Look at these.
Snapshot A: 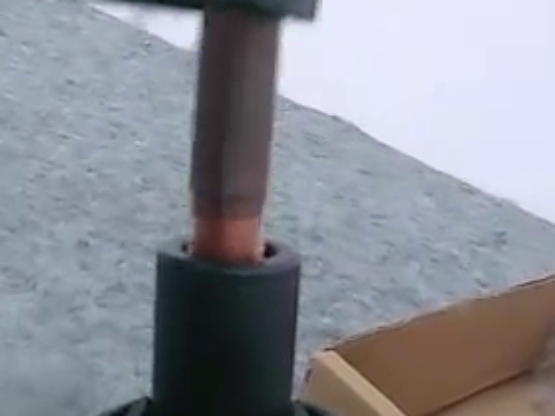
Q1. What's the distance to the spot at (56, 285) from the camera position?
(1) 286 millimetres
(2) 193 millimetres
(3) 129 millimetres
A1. 1

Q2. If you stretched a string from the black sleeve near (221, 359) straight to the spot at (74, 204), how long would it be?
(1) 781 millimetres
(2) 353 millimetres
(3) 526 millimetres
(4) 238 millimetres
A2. 4

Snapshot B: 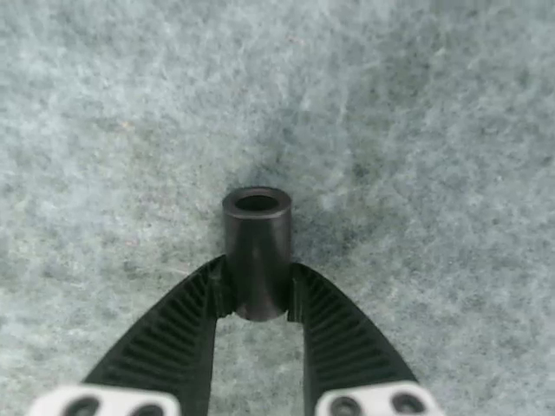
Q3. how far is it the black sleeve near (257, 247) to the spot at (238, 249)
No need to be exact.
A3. 6 millimetres.

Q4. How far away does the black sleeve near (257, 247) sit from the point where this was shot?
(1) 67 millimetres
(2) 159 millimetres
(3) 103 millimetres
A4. 3

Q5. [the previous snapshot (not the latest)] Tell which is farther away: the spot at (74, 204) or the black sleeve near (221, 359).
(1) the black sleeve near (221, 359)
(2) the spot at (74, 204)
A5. 2

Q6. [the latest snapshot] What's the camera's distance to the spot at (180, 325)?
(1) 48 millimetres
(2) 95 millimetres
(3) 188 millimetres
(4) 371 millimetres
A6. 2

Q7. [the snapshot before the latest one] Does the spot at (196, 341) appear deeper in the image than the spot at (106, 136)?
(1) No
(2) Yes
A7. 1

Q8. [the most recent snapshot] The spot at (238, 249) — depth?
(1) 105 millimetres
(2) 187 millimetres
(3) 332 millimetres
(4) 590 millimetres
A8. 1

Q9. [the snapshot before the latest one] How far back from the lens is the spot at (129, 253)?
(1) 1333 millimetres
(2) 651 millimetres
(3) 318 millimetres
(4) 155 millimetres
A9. 3

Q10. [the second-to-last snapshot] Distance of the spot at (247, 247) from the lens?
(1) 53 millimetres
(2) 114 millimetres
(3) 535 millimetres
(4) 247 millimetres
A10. 2

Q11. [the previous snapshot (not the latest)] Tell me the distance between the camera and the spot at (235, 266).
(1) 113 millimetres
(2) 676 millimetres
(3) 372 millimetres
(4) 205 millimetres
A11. 1

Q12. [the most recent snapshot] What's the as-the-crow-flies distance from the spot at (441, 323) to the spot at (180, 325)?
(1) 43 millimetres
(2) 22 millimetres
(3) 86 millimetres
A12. 3

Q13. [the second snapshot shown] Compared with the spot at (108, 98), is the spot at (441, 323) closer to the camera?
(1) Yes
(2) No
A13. 2

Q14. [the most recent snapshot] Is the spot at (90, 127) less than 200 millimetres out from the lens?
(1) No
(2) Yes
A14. 2

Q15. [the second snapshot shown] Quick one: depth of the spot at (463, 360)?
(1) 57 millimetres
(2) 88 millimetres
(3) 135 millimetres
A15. 3

